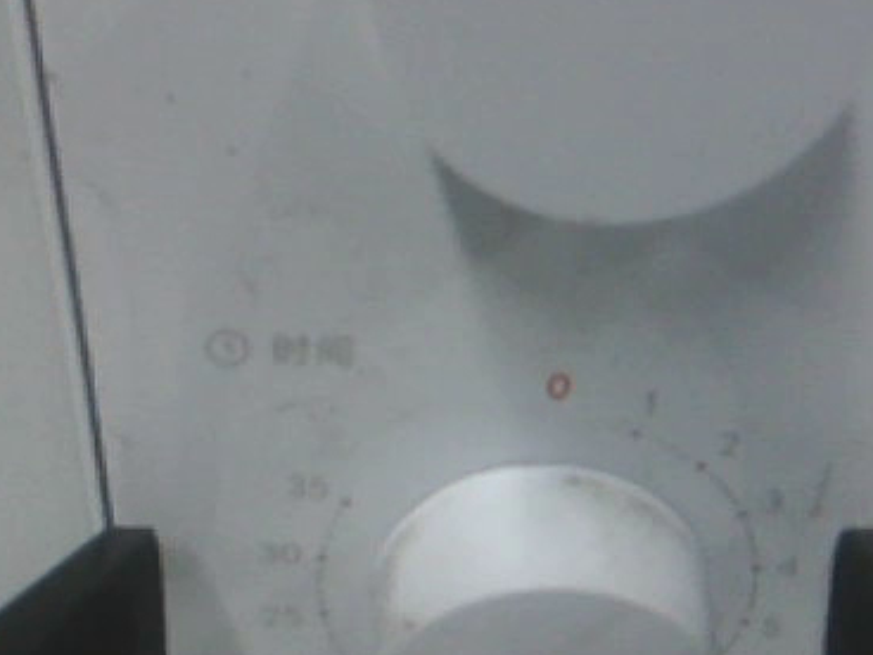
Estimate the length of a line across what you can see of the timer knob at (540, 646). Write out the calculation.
Real span ≈ 3.3 cm
Edges: (377, 654), (709, 639)
Apparent span = √((709 - 377)² + (654 - 639)²) = 332 px
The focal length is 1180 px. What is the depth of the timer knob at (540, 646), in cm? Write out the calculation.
Distance = focal length · real span / apparent span = 1180 · 3.3 / 332 = 11.7 cm
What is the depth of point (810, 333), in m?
0.12
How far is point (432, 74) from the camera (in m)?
0.09
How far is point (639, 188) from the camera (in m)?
0.09
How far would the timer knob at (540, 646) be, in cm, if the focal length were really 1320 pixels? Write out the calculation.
Distance = focal length · real span / apparent span = 1320 · 3.3 / 332 = 13.1 cm
